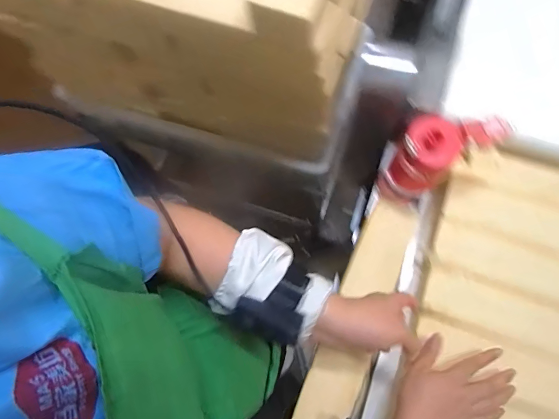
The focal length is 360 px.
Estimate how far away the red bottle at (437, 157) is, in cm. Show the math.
Edge pixels: (381, 194), (496, 116)
Real size ≈ 20.3 cm
Size in pixels = √((496 − 381)² + (194 − 116)²) = 139 px
Depth = focal length × real size / size in pixels = 360 × 20.3 / 139 = 52.6 cm
